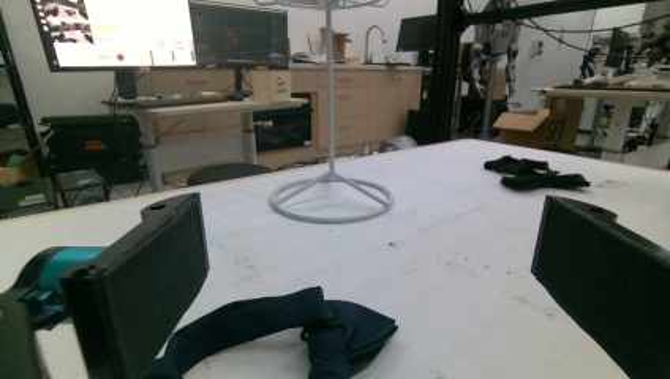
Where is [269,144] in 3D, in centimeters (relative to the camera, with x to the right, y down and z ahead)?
(-54.3, -37.1, 282.4)

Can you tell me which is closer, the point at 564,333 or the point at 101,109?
the point at 564,333

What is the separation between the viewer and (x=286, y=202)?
37.9 cm

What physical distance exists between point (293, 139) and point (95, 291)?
293.2cm

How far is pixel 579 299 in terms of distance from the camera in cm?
8.0

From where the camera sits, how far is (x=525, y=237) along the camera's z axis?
0.980 ft

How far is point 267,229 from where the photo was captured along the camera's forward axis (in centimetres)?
31.4

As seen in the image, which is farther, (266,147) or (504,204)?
(266,147)

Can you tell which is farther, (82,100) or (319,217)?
(82,100)

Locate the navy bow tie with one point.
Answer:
[316,327]

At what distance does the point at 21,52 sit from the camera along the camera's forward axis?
7.434ft

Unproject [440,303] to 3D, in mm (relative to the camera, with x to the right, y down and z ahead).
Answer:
(65, 71, 214)

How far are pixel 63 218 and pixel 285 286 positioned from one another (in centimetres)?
26.1

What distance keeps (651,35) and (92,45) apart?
2.906m

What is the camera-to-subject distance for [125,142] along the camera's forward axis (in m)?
2.362

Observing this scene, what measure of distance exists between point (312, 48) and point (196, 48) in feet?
4.815

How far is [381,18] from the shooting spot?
334.8 centimetres

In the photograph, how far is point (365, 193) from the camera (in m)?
0.365
